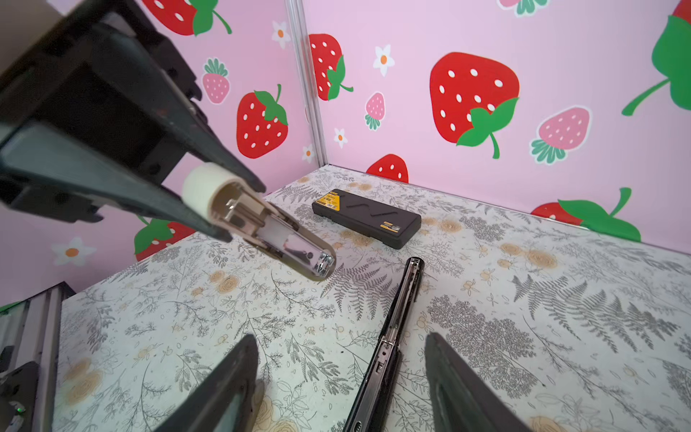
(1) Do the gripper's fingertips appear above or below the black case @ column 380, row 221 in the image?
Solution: below
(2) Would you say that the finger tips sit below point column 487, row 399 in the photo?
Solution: no
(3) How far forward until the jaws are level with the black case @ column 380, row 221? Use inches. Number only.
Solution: 14.3
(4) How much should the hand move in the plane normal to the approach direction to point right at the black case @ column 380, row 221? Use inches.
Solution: right: 3.3, then down: 5.9
